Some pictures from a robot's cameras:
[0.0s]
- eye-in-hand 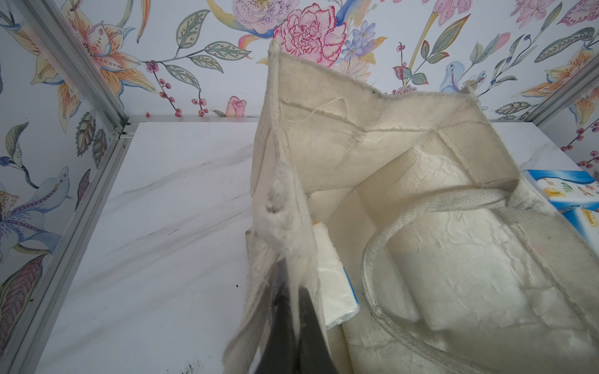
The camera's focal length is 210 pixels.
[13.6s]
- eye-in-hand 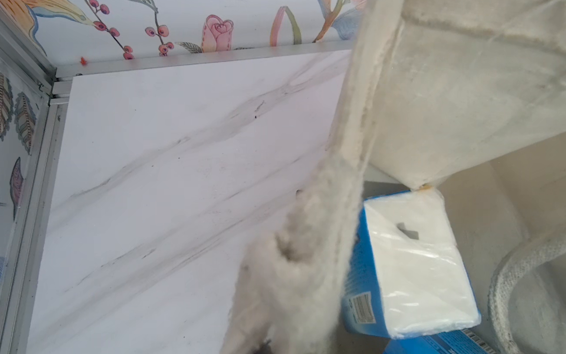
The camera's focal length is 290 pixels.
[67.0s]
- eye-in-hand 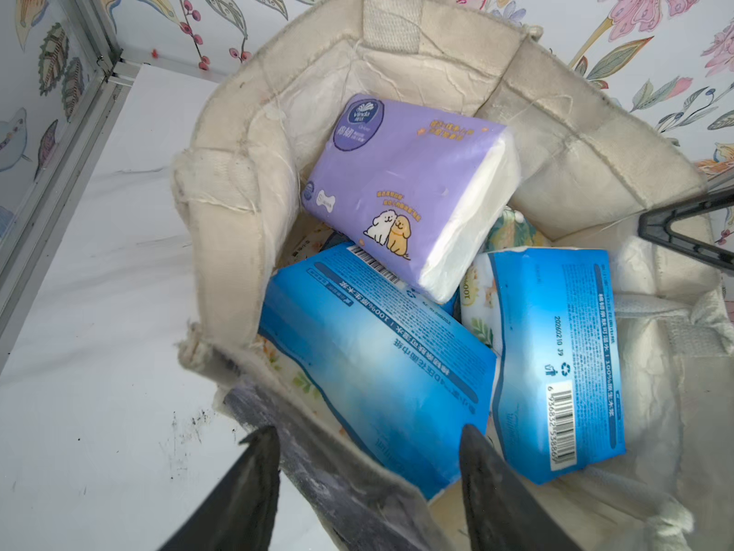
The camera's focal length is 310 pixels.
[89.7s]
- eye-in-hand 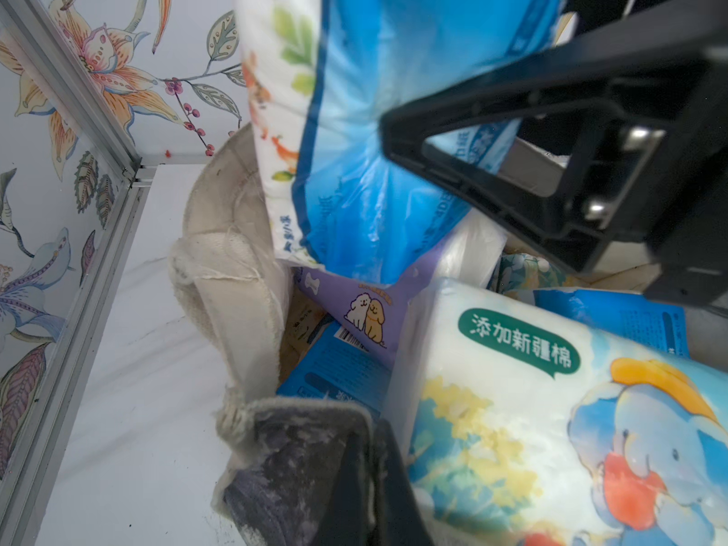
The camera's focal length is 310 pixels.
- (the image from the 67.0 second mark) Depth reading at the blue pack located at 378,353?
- 0.153 meters.
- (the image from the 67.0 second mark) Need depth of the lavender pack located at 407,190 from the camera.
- 0.176 meters.
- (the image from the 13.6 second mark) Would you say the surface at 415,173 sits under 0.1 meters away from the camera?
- No.
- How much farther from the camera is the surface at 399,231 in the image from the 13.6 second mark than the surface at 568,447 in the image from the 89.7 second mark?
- 0.070 meters.
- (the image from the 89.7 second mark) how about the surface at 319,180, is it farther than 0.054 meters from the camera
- Yes.
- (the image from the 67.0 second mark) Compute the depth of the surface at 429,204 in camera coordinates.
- 0.169 meters.
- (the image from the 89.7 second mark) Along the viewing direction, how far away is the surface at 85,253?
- 0.468 meters.
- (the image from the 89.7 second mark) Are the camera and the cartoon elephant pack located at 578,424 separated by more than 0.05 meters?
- Yes.
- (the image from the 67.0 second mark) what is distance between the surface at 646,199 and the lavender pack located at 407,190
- 0.160 meters.
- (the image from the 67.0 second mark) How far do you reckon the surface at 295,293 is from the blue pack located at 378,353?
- 0.050 meters.
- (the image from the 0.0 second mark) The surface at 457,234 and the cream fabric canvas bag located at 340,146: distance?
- 0.132 meters.
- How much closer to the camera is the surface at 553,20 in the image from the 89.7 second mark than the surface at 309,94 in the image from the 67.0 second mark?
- 0.112 meters.
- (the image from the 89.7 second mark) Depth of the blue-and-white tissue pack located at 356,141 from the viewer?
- 0.102 meters.
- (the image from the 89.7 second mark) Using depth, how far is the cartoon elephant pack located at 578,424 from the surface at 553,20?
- 0.113 meters.
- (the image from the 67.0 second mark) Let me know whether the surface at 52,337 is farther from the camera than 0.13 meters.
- Yes.
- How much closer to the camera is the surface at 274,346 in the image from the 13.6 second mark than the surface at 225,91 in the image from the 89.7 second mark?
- 0.392 meters.
